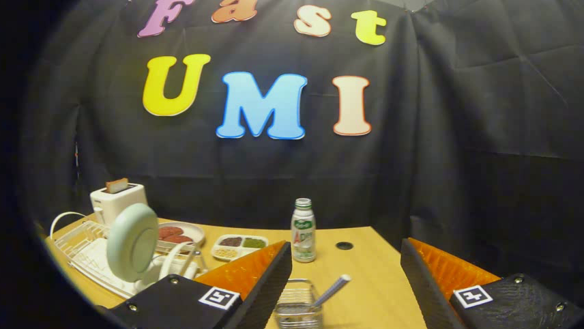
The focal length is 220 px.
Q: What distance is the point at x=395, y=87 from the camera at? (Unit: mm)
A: 908 millimetres
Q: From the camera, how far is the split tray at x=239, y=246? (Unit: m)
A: 0.575 metres
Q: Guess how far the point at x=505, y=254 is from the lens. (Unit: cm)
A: 40.7 centimetres
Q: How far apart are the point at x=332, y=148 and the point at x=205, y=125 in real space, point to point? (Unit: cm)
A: 53.2 centimetres
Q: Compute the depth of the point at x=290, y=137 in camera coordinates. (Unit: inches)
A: 34.8 inches
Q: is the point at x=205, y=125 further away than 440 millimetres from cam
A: Yes
